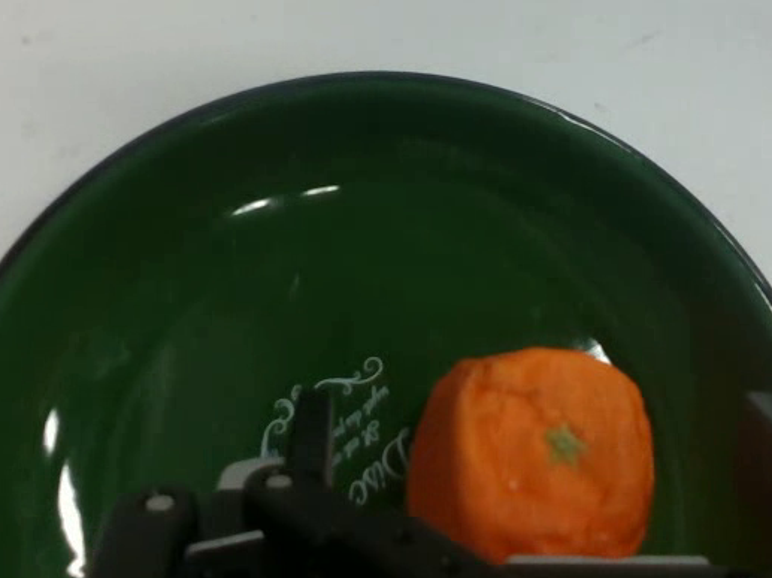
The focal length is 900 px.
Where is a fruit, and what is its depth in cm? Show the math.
Pixel: (536, 453)
Edges: (409, 454), (653, 454)
Size in pixels = 653 - 409 = 244 px
Actual size: about 5.8 cm
Depth = focal length * actual size / size in pixels = 900 * 5.8 / 244 = 21.4 cm
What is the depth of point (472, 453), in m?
0.202
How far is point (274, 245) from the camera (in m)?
0.262
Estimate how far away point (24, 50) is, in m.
0.298
